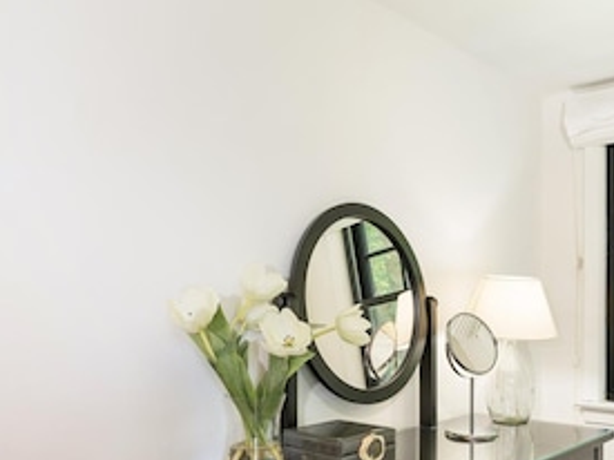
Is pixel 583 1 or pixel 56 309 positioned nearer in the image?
pixel 56 309

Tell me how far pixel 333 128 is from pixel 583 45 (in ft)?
3.48

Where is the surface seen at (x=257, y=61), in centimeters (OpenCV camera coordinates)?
(-11, -42, 176)

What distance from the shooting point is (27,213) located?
1.34 m

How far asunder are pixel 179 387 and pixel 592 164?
198 centimetres

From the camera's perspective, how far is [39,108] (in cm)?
139

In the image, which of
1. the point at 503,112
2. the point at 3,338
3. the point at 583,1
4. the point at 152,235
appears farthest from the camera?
the point at 503,112

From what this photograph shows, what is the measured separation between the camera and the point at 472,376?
77.6 inches

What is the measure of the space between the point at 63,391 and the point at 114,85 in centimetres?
65

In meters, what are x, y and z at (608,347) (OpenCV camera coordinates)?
(1.26, 0.49, 2.56)

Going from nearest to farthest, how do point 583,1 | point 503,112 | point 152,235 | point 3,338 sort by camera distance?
point 3,338 < point 152,235 < point 583,1 < point 503,112

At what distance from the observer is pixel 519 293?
7.03 ft

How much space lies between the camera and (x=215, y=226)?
1.63 meters

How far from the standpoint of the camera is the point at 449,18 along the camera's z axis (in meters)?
2.20

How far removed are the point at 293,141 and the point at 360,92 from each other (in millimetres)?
341

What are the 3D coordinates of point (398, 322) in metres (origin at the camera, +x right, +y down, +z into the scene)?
(0.29, 0.30, 2.03)

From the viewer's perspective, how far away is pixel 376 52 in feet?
6.91

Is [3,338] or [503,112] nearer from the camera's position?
[3,338]

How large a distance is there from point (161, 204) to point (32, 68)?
0.36 meters

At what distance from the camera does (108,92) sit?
1485 mm

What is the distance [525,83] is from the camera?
275cm

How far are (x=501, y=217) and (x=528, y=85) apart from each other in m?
0.61

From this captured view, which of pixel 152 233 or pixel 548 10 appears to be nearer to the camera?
pixel 152 233
